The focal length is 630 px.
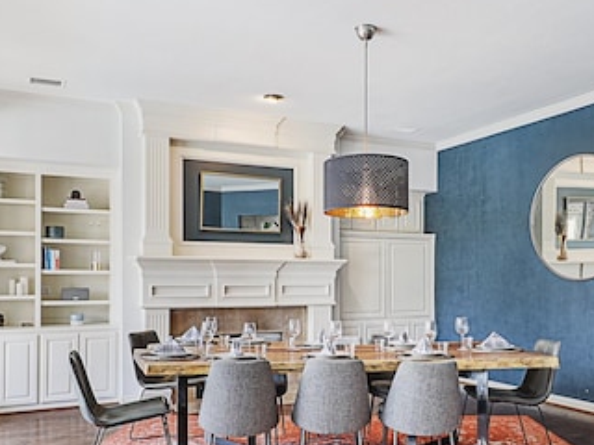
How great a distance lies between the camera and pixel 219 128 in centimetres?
664

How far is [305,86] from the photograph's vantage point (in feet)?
18.9

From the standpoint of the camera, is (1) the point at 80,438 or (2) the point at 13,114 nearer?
(1) the point at 80,438

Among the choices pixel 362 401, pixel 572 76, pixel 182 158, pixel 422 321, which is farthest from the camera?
pixel 422 321

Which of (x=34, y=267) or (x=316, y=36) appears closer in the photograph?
(x=316, y=36)

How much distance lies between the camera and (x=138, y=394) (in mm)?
6179

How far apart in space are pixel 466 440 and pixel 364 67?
3.06 m

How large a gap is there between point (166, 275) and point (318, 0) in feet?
10.6

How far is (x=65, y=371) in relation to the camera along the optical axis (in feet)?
19.6

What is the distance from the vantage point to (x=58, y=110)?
620 centimetres

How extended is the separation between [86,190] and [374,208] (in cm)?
357

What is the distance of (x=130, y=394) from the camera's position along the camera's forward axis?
614cm

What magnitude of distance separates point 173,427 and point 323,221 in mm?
2820

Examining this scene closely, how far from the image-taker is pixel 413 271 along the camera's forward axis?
25.8 ft

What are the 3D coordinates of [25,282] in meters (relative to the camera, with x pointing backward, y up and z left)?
(-6.16, -0.60, 2.61)

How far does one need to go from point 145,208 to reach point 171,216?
294 millimetres

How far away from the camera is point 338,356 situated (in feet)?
12.6

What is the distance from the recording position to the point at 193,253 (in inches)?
257

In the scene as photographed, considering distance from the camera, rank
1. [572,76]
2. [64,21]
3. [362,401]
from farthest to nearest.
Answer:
[572,76], [64,21], [362,401]

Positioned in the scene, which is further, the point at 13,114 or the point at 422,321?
the point at 422,321

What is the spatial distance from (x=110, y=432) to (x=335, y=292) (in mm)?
3044

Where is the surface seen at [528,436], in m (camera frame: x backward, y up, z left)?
(-4.77, -1.68, -1.81)

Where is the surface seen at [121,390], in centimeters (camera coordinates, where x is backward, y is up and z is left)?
(-614, -165, 171)
